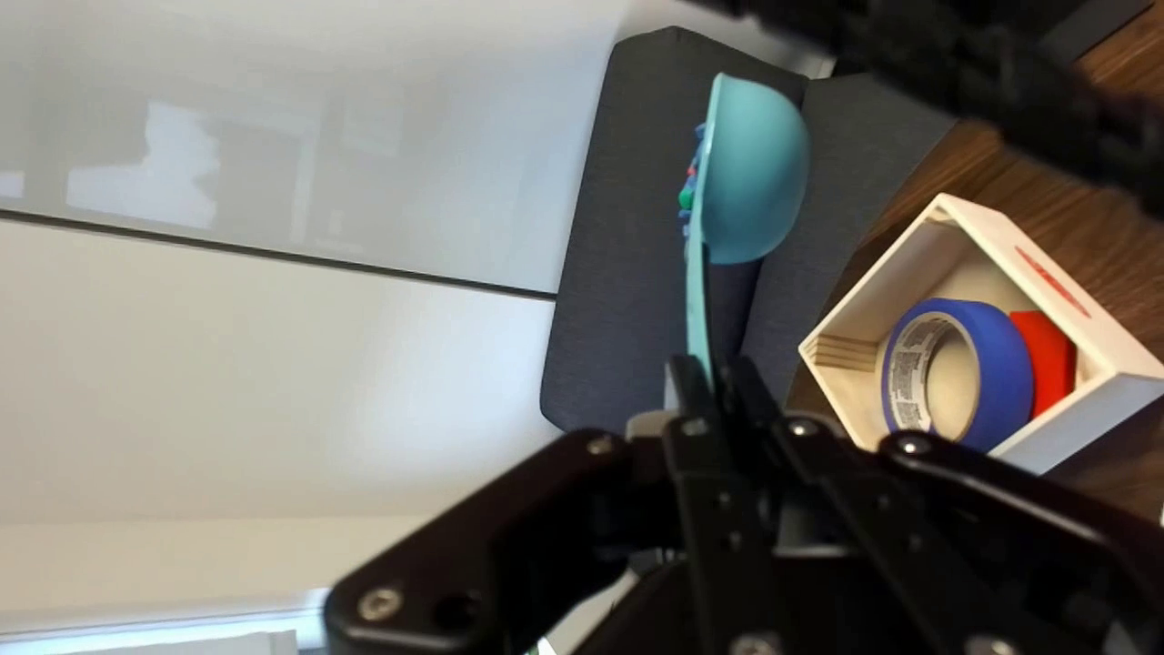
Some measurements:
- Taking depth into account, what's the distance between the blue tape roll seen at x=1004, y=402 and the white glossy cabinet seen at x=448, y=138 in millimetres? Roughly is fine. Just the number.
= 1311
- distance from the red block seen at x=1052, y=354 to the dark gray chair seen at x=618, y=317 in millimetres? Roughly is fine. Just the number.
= 1140
